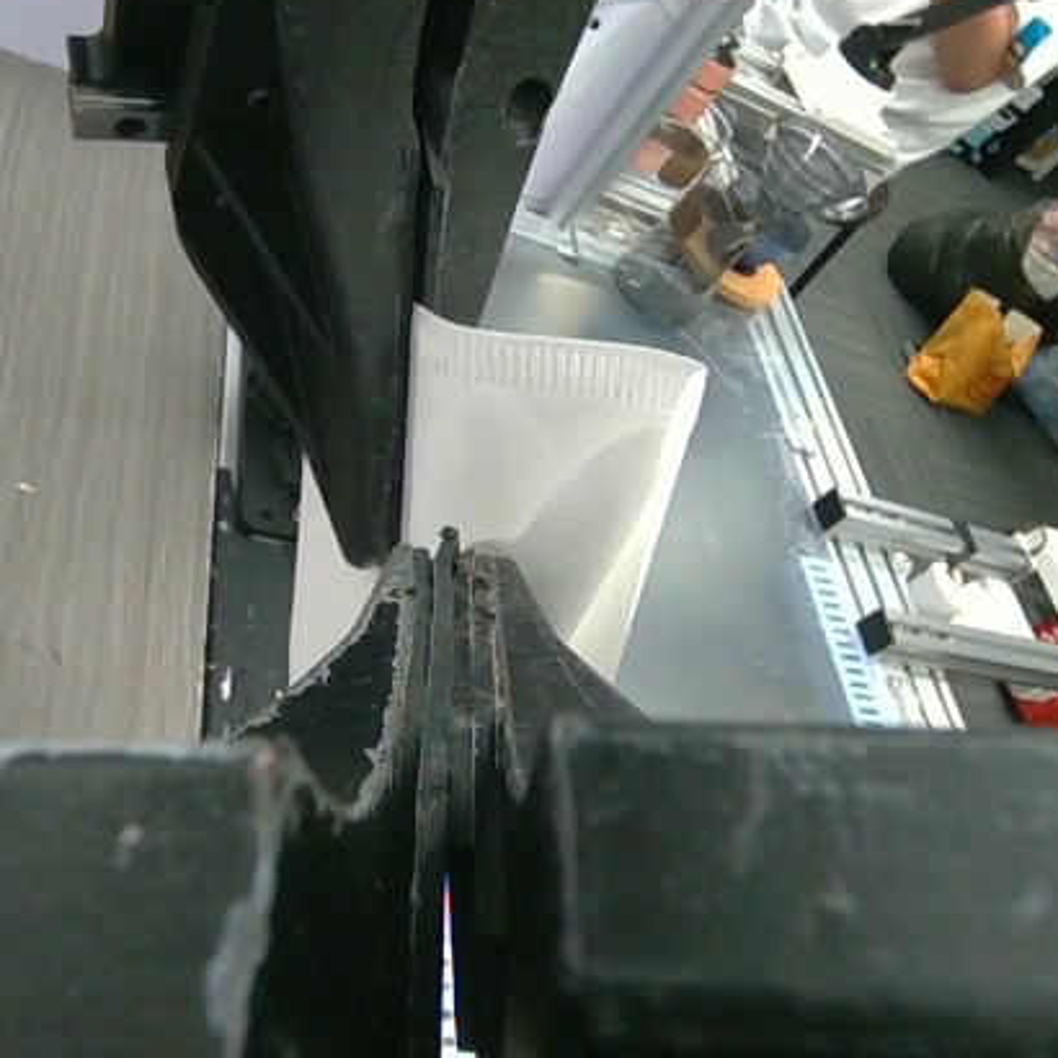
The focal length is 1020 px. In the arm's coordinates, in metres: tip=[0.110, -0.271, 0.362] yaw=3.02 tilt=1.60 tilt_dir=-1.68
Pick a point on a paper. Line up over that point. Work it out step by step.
Paper: at (545, 445)
Going straight down, the gripper lands at: (40, 1037)
Error right in the image ≈ 0.007 m
Error up in the image ≈ 0.015 m
Image right, in the arm's axes = (cos(yaw), sin(yaw)) = (cos(3.02), sin(3.02)) = (-0.993, 0.121)
Image up, in the arm's axes = (-sin(yaw), cos(yaw)) = (-0.121, -0.993)
Move = error right × image right + error up × image up = 0.007 × (-0.993, 0.121) + 0.015 × (-0.121, -0.993) = (-0.009, -0.014) m
Goal = tip + move = (0.110, -0.271) + (-0.009, -0.014) = (0.101, -0.285) m
Distance to move = √((-0.009)² + (-0.014)²) = 0.017 m
Lined up before the move (within 0.02 m)? 0.017 < 0.02, so yes
